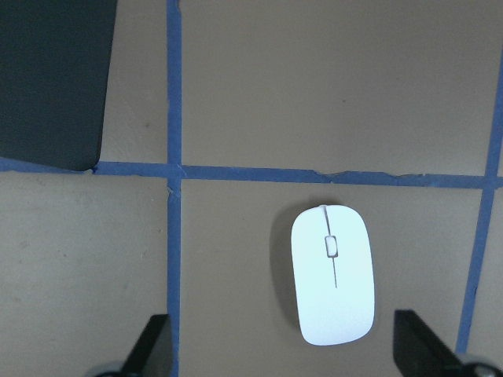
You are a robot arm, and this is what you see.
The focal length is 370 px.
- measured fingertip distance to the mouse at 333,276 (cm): 11.0
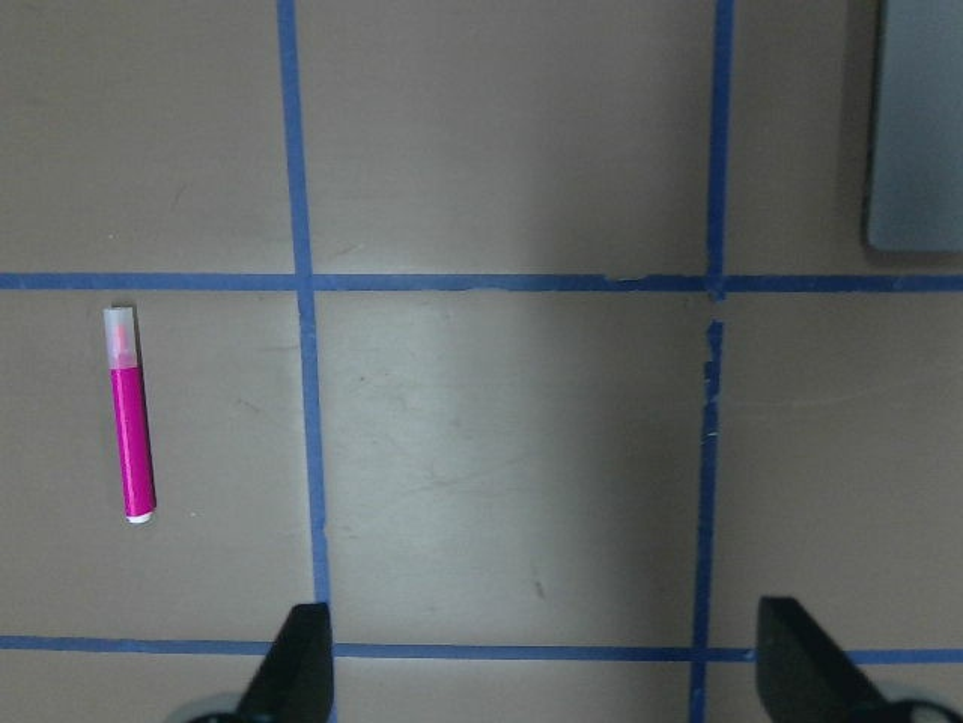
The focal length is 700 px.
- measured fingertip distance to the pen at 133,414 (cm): 34.6
